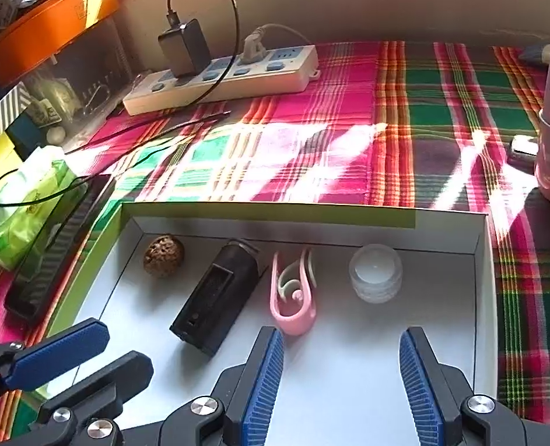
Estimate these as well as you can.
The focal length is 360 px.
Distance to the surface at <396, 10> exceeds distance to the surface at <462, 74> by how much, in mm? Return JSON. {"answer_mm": 82}
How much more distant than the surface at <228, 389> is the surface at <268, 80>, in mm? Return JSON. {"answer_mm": 271}
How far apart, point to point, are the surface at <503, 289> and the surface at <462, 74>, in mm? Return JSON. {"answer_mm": 260}
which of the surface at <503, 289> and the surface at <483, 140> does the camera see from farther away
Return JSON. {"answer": "surface at <483, 140>"}
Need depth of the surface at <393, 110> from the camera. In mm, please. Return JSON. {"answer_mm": 297}
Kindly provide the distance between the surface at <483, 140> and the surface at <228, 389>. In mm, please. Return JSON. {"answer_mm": 260}
